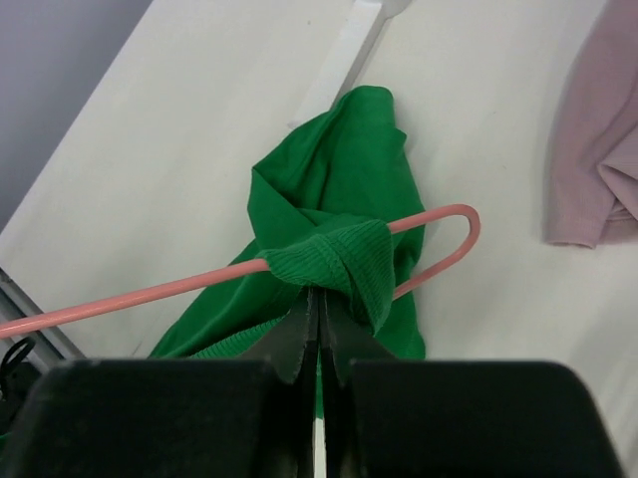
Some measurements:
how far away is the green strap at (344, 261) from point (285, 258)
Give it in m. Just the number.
0.019
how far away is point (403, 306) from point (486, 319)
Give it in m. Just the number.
0.063
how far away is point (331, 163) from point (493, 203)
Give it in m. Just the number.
0.141
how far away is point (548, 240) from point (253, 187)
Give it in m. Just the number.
0.228
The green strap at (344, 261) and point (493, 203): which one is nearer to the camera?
green strap at (344, 261)
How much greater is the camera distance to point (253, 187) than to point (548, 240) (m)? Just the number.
0.047
